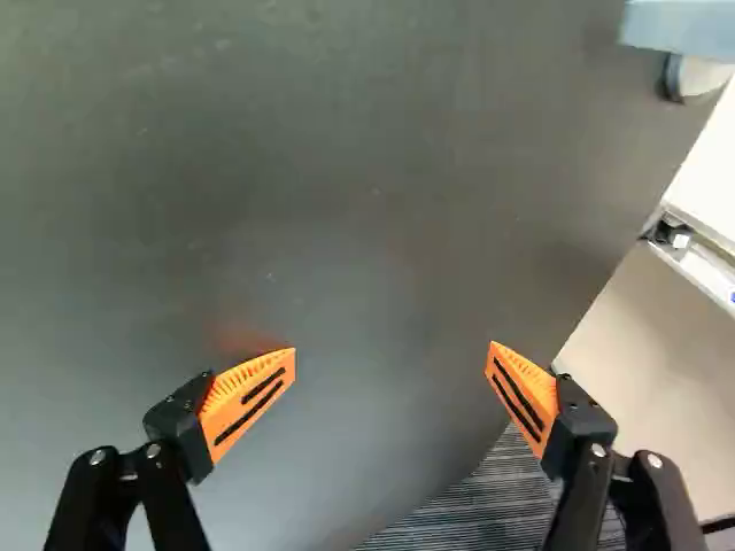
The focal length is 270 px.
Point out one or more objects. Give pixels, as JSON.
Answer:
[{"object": "handle", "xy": [699, 77]}]

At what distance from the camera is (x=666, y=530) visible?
74 mm

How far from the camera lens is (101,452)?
0.316 ft

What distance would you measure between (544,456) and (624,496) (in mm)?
28

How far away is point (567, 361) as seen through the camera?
40.12 inches

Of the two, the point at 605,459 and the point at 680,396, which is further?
the point at 680,396

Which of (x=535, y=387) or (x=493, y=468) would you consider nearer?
(x=535, y=387)

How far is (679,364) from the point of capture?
2.202 ft

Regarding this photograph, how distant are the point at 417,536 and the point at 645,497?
2.873ft

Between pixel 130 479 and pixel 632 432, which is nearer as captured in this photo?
pixel 130 479

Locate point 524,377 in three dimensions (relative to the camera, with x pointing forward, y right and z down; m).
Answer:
(0.138, 0.075, 0.046)

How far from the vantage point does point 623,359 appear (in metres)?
0.823

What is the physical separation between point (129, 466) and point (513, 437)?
3.495 feet

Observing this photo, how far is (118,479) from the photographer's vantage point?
93 mm

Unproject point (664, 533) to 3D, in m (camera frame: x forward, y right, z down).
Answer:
(0.074, 0.084, 0.072)

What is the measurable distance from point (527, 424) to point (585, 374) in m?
1.075

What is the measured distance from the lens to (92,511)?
78 mm

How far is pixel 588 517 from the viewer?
0.078 meters
